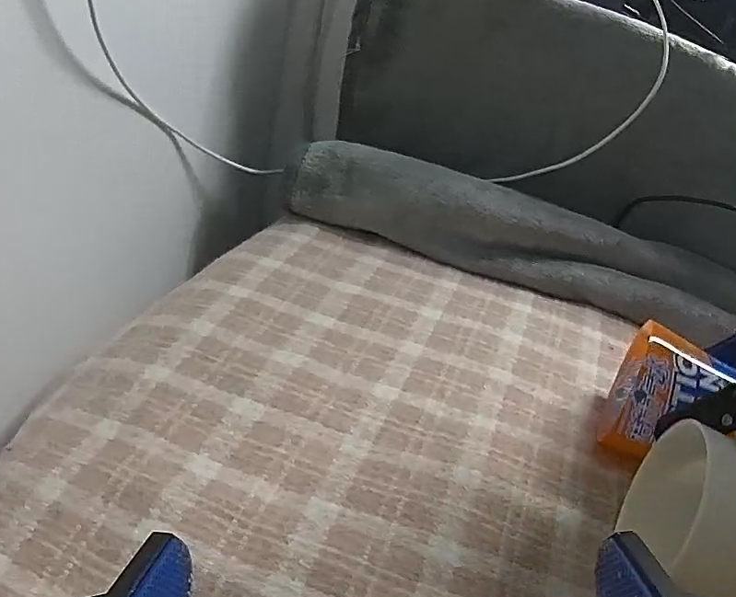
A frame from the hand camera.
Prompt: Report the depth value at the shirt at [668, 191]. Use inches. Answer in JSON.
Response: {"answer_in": null}

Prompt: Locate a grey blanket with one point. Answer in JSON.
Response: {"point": [498, 233]}

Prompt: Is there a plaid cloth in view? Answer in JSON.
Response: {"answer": true}

